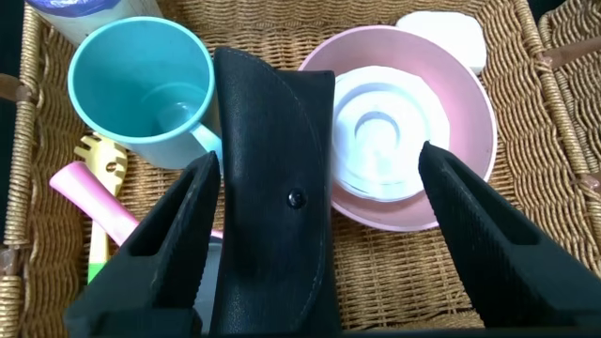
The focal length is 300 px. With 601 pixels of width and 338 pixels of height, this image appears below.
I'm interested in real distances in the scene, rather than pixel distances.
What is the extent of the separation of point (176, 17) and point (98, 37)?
110 mm

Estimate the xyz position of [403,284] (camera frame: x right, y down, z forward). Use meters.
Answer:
(0.092, 0.099, 0.255)

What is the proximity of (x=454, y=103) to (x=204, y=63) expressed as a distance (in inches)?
7.24

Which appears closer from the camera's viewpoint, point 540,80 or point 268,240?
point 268,240

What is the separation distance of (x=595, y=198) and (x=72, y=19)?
37.1 cm

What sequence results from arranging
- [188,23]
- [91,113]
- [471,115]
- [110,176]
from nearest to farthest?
[91,113], [471,115], [110,176], [188,23]

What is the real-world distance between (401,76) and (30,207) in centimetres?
27.1

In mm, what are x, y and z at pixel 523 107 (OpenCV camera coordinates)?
(205, -54, 269)

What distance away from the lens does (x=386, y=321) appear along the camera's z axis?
246 mm

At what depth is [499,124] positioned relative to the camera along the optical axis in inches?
11.69

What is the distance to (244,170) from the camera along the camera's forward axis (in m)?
0.12

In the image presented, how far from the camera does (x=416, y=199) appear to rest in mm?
228

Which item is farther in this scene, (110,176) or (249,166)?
(110,176)

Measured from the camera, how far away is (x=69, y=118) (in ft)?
0.75

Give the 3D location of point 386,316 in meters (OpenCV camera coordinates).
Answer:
(0.076, 0.122, 0.248)

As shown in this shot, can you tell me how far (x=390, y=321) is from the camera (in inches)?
9.70

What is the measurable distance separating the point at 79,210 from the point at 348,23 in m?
0.29

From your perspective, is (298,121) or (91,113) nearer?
(298,121)

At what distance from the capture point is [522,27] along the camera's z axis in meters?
0.26

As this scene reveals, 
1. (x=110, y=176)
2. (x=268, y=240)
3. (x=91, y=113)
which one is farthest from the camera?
(x=110, y=176)

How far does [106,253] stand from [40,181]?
6.7cm

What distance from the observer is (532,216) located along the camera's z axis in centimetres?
27.1

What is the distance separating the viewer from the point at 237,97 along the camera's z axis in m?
0.12
